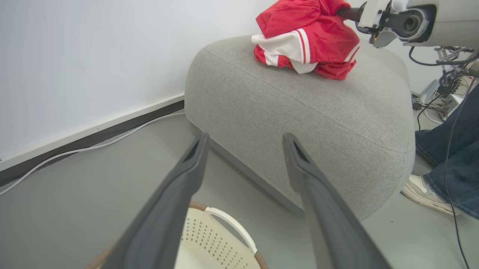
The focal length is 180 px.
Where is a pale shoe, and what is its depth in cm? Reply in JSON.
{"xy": [422, 189], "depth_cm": 57.8}
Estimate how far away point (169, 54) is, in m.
0.539
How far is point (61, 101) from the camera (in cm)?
38.6
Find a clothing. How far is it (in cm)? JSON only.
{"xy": [314, 37], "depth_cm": 31.9}
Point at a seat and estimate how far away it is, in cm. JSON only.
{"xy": [299, 112], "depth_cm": 33.4}
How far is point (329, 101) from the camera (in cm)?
33.2
